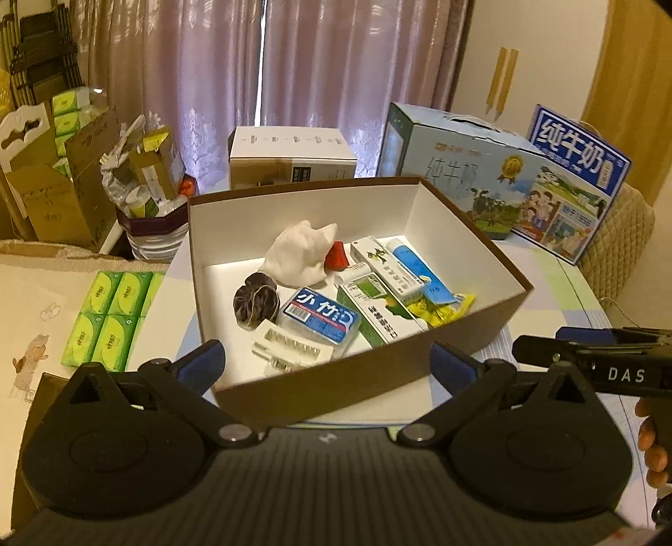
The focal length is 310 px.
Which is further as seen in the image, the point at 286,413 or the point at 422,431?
the point at 286,413

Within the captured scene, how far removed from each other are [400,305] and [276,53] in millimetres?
1228

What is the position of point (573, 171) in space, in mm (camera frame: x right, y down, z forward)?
(486, -190, 459)

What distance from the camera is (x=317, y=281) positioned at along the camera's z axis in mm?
414

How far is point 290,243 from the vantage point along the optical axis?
0.391 m

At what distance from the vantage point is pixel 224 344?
0.343m

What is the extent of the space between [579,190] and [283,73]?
47.74 inches

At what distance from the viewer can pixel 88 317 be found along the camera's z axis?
0.523m

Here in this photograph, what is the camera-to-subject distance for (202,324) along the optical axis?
22.7cm

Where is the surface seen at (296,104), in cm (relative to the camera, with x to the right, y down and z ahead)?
(-14.3, -73.5, 127.8)

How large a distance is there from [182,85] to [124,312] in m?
1.149

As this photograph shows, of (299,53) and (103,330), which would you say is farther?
(299,53)

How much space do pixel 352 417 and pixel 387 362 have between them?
0.309 ft

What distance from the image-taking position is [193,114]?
1.271 m

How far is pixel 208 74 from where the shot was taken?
1148 mm

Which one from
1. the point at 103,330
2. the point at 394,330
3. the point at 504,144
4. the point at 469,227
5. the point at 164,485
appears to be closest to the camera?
the point at 164,485

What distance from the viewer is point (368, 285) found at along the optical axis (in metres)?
0.400

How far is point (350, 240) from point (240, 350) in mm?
249

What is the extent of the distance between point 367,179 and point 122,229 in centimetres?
96.6

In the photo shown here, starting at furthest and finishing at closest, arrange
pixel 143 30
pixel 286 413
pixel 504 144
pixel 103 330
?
1. pixel 143 30
2. pixel 103 330
3. pixel 504 144
4. pixel 286 413

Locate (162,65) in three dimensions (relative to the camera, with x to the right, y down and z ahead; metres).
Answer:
(-0.764, -0.931, 1.072)

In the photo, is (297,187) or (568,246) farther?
(568,246)

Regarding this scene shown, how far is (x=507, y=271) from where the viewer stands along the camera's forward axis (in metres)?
0.339
